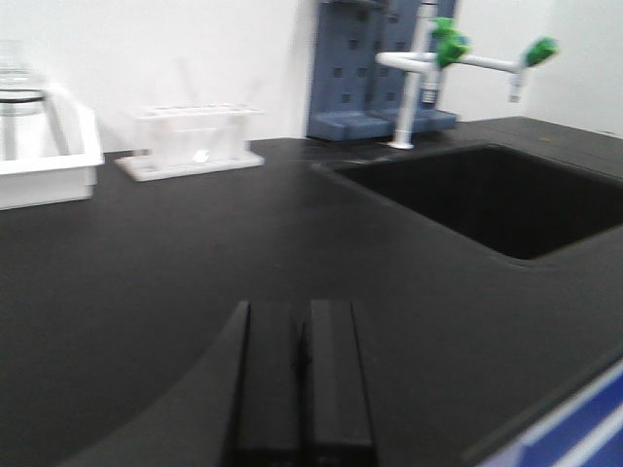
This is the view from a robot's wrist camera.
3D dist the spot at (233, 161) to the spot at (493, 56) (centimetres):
88.1
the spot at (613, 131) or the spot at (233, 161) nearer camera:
spot at (233, 161)
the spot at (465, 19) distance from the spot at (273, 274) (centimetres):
100.1
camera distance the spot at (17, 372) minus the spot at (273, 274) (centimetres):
-15.3
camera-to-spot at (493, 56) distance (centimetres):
132.1
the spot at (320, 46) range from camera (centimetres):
98.3
